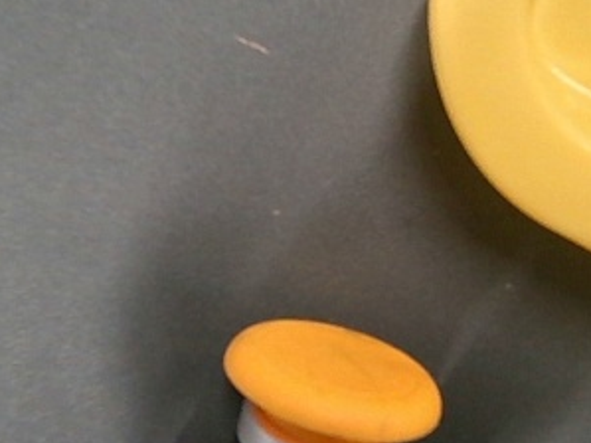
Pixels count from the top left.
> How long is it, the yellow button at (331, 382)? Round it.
4 centimeters
